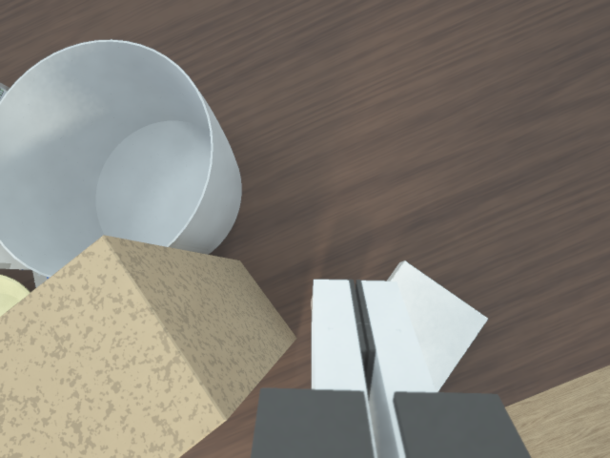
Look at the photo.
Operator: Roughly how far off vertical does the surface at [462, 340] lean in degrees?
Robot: approximately 90°
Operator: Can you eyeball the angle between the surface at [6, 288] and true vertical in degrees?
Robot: approximately 63°
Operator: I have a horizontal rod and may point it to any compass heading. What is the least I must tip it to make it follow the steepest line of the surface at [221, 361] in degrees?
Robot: approximately 90°
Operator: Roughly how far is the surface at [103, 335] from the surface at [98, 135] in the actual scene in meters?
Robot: approximately 0.30 metres
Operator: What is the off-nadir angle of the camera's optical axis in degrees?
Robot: approximately 10°
